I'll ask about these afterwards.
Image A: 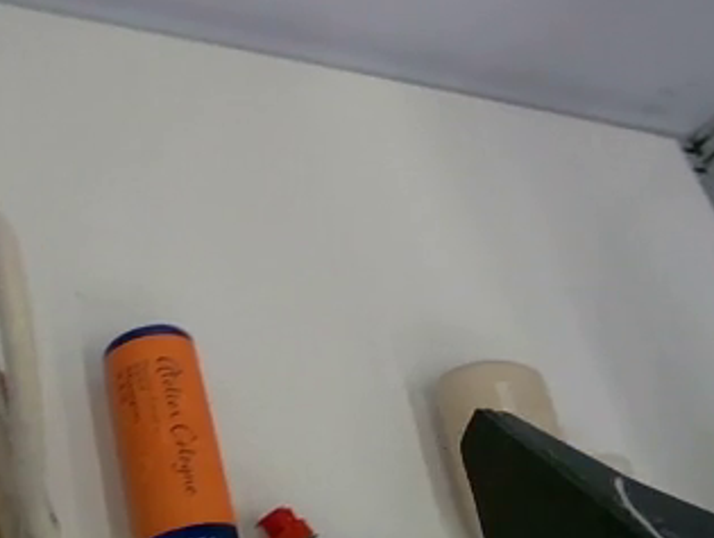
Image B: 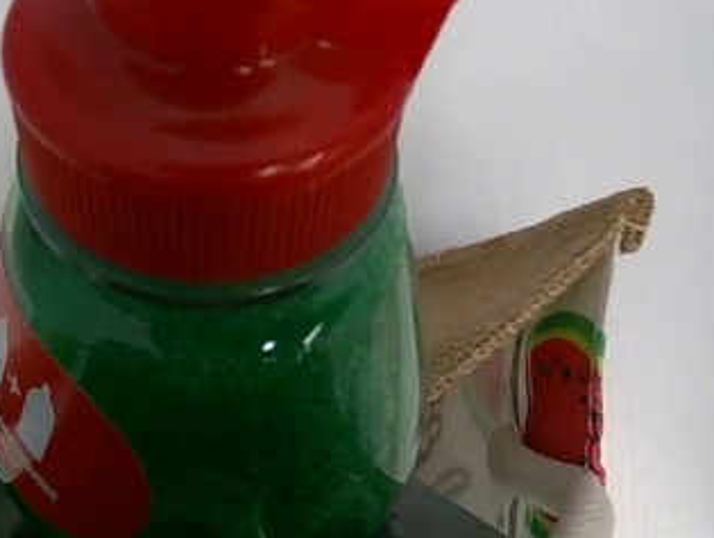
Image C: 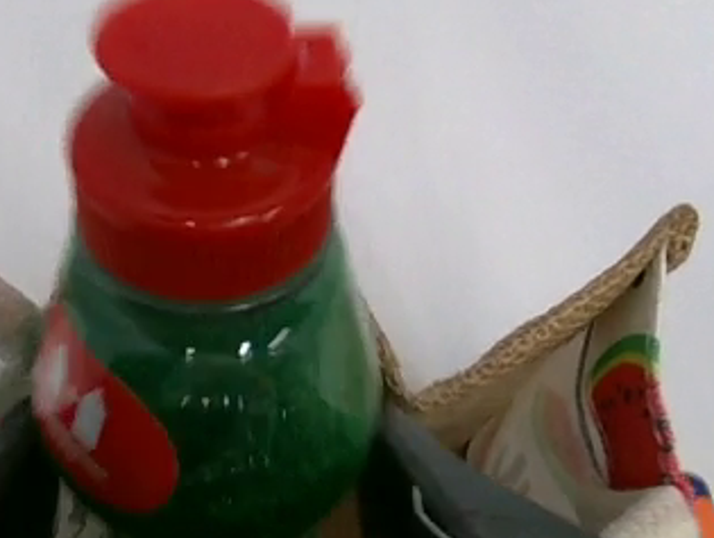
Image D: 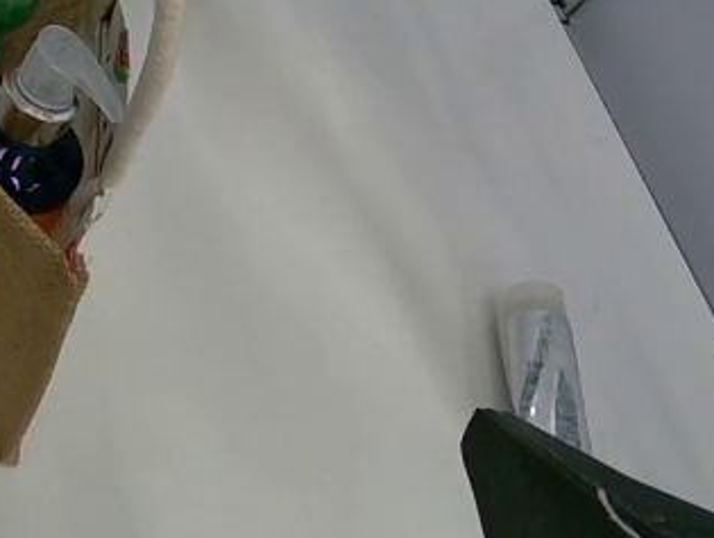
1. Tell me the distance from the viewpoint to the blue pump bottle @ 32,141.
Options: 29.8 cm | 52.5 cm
29.8 cm
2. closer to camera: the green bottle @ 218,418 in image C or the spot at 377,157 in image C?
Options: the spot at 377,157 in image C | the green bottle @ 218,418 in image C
the green bottle @ 218,418 in image C
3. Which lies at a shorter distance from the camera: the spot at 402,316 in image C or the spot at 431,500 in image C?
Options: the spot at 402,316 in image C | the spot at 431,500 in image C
the spot at 431,500 in image C
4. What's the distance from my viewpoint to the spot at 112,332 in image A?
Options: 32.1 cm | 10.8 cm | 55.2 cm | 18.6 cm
55.2 cm
